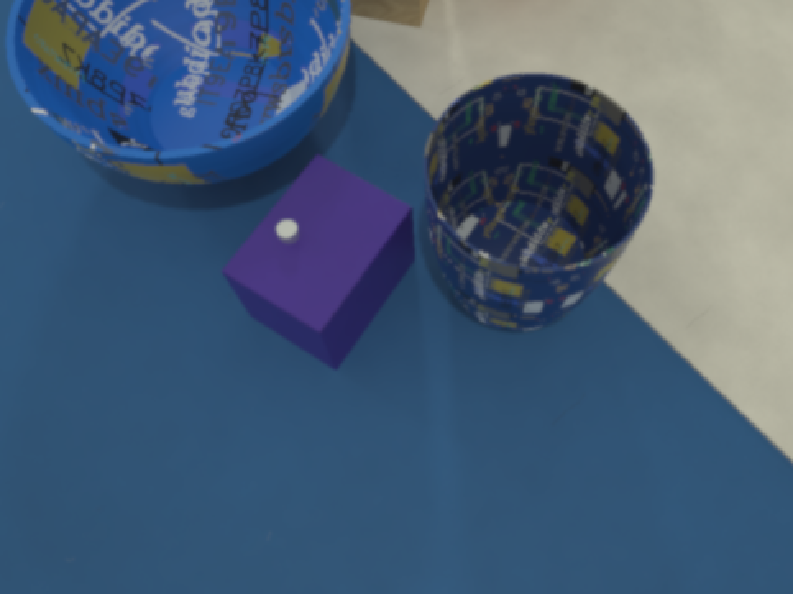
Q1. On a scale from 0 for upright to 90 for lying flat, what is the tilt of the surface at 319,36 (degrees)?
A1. 31 degrees.

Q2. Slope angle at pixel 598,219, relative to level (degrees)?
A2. 81 degrees.

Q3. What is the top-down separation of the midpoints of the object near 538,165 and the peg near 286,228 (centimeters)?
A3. 9.9 centimetres.

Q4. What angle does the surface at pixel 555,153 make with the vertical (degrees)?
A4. 6 degrees.

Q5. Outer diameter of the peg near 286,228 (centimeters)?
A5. 0.8 centimetres.

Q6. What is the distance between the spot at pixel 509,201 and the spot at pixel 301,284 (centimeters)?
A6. 11.8 centimetres.

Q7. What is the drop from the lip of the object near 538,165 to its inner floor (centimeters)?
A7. 8.6 centimetres.

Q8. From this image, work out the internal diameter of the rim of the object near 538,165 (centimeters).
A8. 8.3 centimetres.

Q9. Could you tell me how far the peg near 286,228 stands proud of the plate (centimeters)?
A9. 0.6 centimetres.

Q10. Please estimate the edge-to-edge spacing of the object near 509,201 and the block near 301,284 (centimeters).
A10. 0.7 centimetres.

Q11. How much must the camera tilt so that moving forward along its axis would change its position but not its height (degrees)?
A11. 68 degrees.

